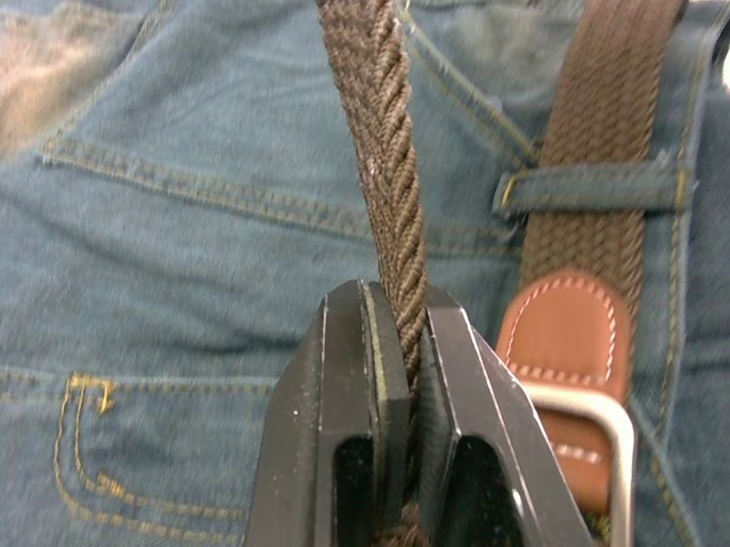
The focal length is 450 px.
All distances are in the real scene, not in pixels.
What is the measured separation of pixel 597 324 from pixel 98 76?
25.5 centimetres

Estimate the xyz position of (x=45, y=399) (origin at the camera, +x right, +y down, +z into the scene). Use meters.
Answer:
(-0.106, 0.042, 0.148)

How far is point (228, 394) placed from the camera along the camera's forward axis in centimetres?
14.1

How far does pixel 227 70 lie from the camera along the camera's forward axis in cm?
21.9

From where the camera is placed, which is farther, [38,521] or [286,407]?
[38,521]

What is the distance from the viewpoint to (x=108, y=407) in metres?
0.144

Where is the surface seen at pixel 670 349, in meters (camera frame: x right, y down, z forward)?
(0.081, 0.020, 0.116)

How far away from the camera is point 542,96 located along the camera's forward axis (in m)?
0.176

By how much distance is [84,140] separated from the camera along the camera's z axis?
204 millimetres

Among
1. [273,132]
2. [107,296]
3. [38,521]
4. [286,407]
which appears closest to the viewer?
[286,407]

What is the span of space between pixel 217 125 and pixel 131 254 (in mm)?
70

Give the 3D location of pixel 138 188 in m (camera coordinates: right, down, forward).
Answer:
(-0.095, -0.036, 0.189)

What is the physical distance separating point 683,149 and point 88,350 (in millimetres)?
202

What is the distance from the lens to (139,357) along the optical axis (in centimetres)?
15.1

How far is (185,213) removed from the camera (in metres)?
0.180

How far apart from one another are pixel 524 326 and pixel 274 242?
94 millimetres

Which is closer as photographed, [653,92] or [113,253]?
[653,92]

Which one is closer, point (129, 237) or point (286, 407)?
point (286, 407)

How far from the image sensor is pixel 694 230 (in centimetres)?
13.4

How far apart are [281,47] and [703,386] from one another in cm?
22.2

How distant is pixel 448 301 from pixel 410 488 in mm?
30

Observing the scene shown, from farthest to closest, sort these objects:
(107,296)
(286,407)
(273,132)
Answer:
(273,132) → (107,296) → (286,407)

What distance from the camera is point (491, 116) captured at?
0.578ft
